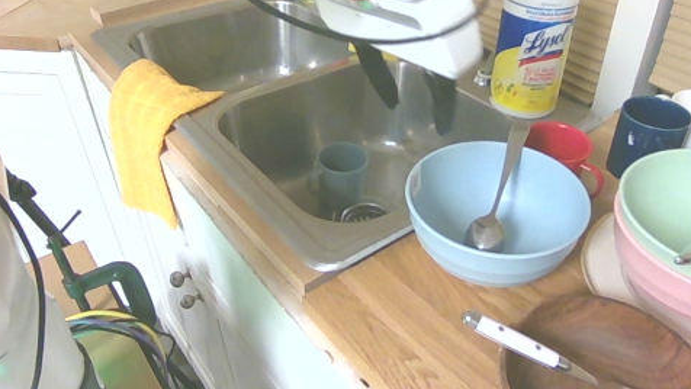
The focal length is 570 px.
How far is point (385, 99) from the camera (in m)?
0.62
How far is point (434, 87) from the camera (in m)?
0.52
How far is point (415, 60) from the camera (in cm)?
50.4
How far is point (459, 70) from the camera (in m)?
0.46
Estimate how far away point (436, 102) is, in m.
0.54
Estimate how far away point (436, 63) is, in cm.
48.2
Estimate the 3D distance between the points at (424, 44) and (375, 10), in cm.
6.5
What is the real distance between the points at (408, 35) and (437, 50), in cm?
3.5
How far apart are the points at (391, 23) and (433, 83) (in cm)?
6.6
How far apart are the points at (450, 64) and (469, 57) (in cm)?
1.6
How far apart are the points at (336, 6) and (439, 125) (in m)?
0.15
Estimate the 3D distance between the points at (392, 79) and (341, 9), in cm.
9.8
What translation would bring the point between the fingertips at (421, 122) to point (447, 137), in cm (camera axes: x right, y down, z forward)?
2.2, 1.8, -4.1
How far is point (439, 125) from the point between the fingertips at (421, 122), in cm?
5.2
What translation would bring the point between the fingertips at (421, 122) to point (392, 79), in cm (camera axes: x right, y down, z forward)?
-3.1, -4.7, 0.4
